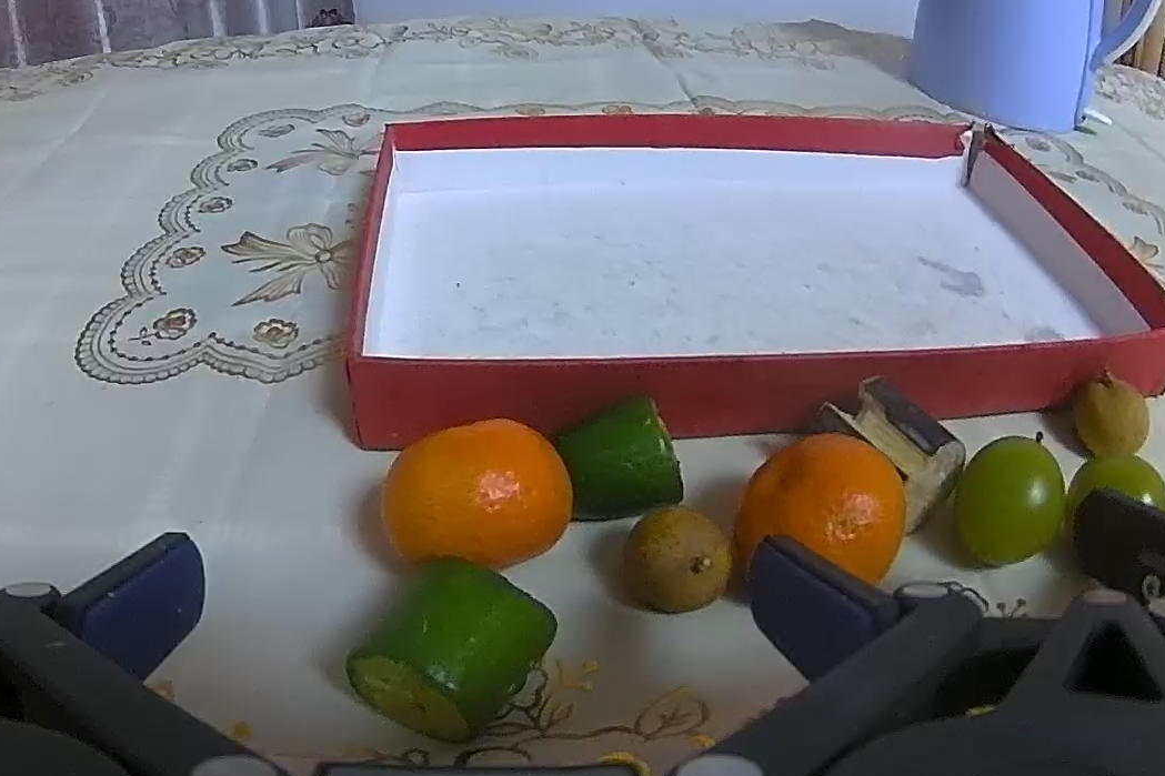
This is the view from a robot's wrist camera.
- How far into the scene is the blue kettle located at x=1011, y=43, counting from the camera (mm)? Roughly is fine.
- 479 millimetres
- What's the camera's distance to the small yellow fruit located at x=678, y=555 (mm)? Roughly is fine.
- 184 millimetres
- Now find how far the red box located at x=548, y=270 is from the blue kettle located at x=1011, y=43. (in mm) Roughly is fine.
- 429 millimetres
